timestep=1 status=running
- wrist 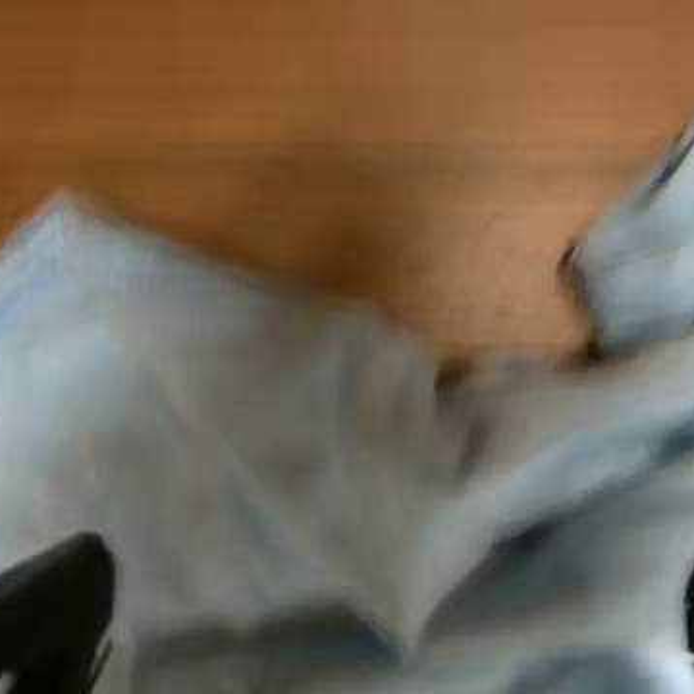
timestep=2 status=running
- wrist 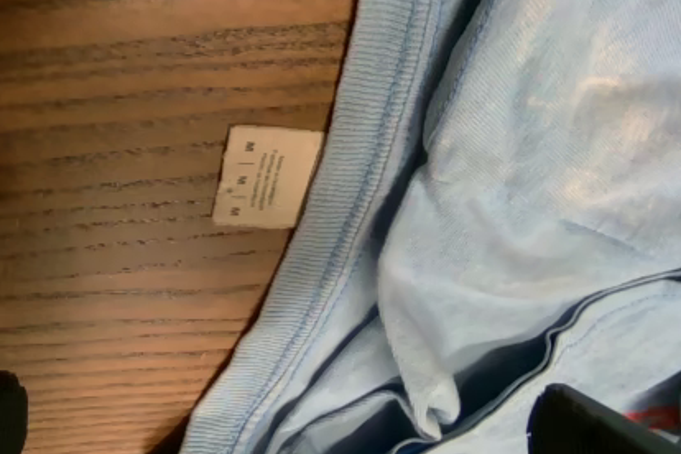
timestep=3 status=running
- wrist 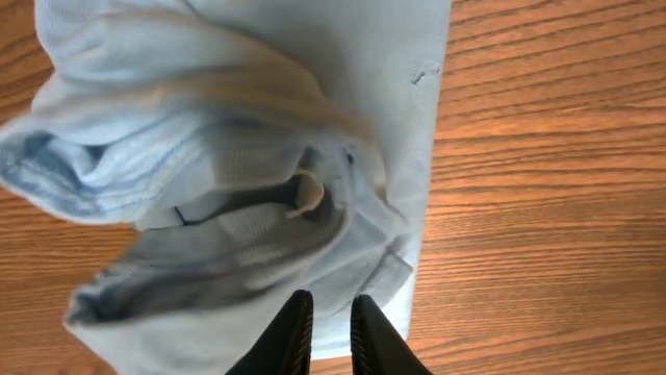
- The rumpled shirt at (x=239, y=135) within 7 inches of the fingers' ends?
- yes
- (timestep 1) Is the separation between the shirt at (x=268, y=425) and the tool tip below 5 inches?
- yes
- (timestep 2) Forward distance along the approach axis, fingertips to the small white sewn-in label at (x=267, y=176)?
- I'd say 2.0 inches.
